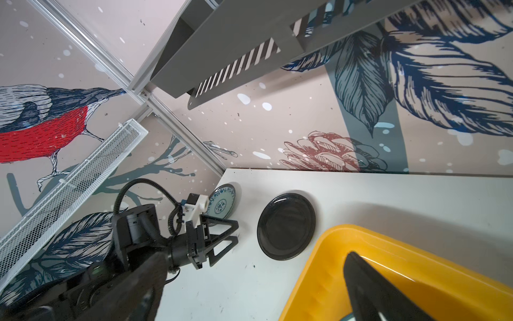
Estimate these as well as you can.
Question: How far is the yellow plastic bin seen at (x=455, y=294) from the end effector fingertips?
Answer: 29.7 centimetres

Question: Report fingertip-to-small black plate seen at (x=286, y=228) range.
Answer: 35.3 centimetres

